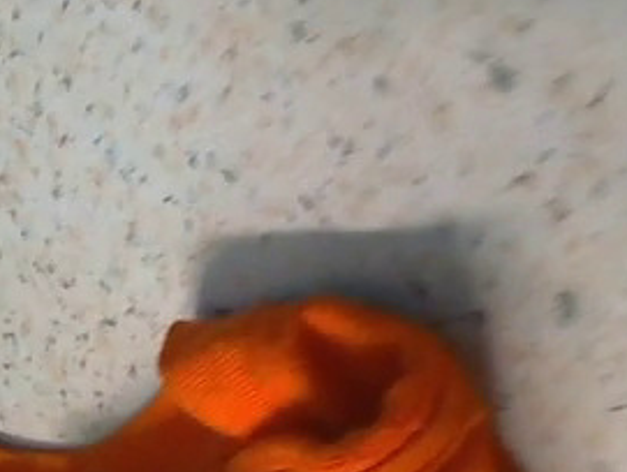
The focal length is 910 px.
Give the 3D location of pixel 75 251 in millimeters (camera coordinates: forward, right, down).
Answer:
(196, -49, 3)

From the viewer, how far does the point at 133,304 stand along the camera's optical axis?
0.620 ft

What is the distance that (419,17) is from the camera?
11.8 centimetres

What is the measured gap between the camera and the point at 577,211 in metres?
0.11

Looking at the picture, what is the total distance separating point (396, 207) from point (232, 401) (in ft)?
0.14

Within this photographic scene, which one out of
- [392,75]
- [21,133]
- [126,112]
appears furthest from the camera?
[21,133]

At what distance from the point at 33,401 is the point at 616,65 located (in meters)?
0.18

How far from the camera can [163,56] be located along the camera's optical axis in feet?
0.51

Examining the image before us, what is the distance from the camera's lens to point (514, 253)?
0.12m

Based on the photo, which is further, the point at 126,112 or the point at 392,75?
the point at 126,112

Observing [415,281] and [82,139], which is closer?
[415,281]

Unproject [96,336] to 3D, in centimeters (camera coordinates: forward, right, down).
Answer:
(20.4, -4.6, 2.2)

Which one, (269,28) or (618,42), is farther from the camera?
(269,28)

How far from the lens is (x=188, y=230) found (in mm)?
168

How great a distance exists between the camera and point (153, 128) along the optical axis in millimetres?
164

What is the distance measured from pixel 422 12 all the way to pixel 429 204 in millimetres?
27

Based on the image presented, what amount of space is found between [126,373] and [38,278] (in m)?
0.03

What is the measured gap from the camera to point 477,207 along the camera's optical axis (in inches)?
4.84

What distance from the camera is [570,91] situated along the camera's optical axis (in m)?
0.11

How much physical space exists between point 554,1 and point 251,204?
0.220ft

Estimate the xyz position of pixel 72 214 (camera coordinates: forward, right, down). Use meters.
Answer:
(0.192, -0.048, -0.005)

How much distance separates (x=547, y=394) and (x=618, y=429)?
0.01 m

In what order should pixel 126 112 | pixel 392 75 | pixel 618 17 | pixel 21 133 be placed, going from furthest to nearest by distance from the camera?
pixel 21 133 > pixel 126 112 > pixel 392 75 > pixel 618 17
